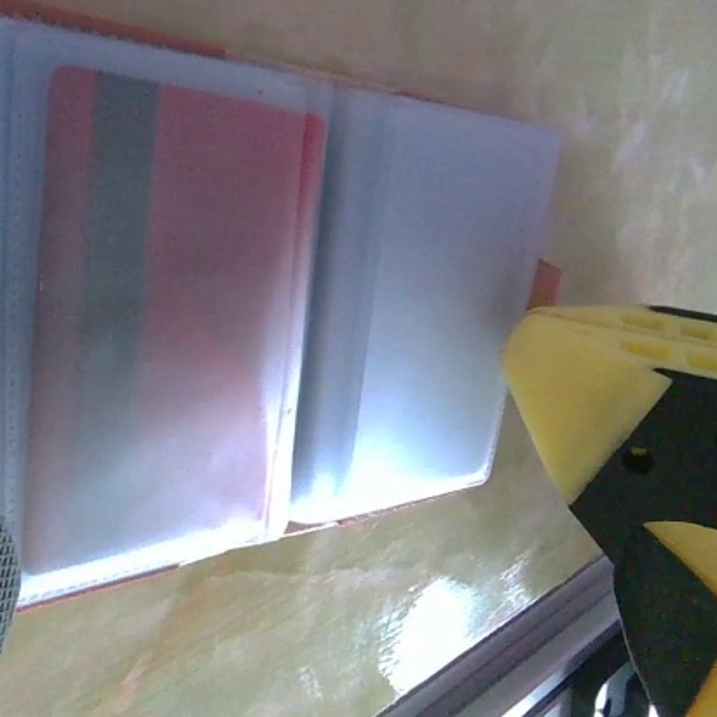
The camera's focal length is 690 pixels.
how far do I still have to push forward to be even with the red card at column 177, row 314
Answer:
About 4 centimetres, forward only.
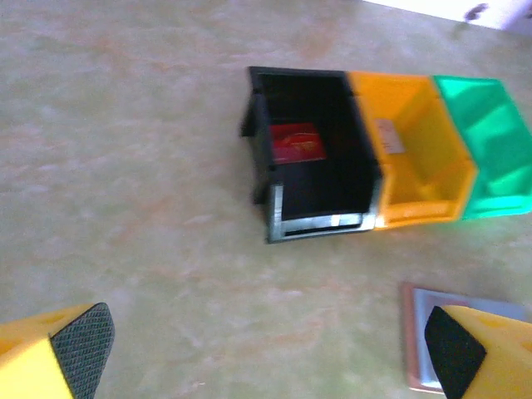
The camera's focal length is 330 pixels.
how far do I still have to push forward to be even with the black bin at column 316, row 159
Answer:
About 31 centimetres, forward only.
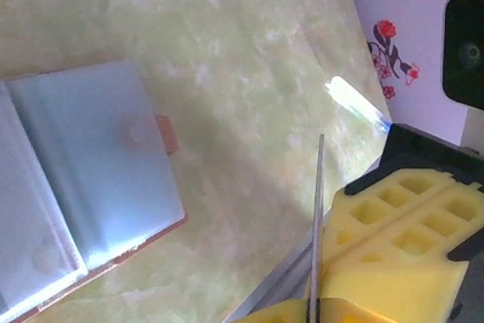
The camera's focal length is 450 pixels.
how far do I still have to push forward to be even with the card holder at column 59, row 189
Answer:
About 11 centimetres, forward only.
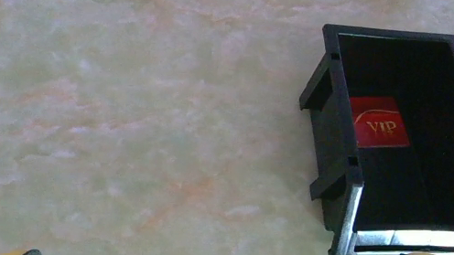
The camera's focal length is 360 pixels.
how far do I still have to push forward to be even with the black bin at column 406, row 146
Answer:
About 23 centimetres, forward only.
